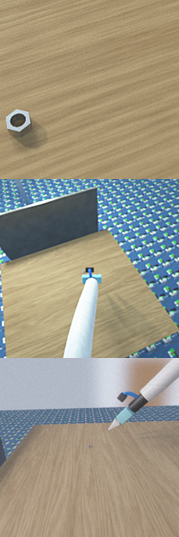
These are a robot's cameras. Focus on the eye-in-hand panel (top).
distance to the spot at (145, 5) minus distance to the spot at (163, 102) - 4.8cm
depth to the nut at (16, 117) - 20.9cm
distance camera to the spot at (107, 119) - 20.8cm
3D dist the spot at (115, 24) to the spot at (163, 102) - 6.9cm
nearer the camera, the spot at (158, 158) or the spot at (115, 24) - the spot at (158, 158)
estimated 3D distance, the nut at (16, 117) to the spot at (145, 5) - 12.1cm
